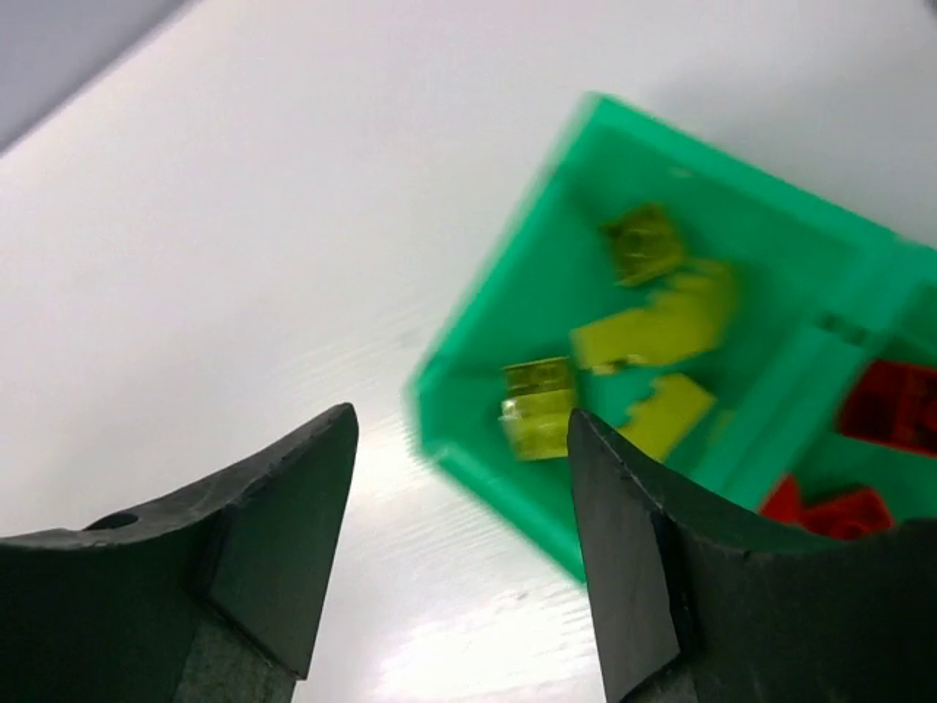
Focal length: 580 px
The bright green tray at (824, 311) sits 4.8 inches from the gripper's fingertips.
